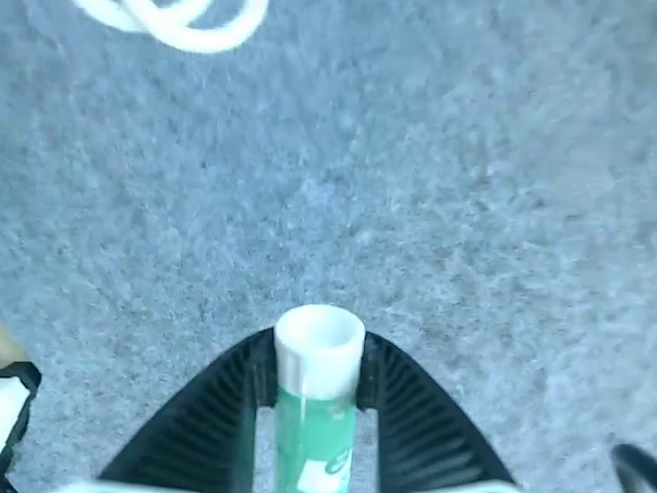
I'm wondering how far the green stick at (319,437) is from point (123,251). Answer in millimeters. 136 millimeters
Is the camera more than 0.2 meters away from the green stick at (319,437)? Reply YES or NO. NO
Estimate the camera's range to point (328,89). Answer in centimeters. 19.6 centimeters
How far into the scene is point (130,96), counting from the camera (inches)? 7.7 inches
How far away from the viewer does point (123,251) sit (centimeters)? 21.4 centimeters
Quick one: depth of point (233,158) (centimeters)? 20.3 centimeters
